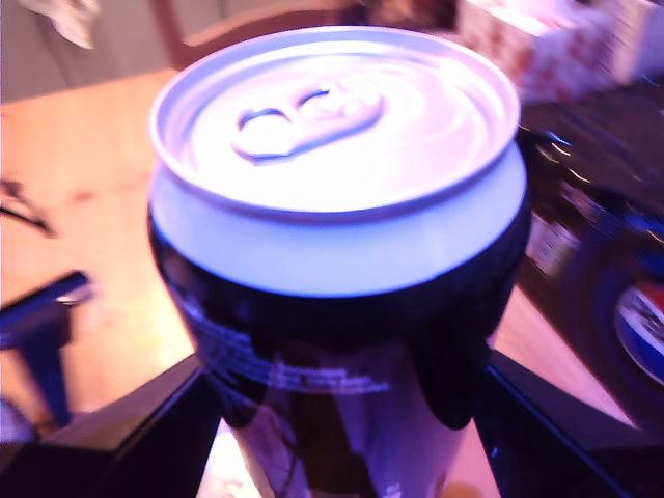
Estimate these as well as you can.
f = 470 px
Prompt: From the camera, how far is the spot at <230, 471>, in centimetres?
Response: 29.2 centimetres

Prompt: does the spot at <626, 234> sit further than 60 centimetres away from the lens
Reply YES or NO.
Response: NO

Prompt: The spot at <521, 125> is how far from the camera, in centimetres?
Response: 33.8 centimetres

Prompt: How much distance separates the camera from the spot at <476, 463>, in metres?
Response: 0.291 metres

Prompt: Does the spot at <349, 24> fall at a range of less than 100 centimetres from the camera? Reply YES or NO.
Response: YES

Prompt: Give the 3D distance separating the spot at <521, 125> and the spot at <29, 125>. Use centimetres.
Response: 57.9 centimetres

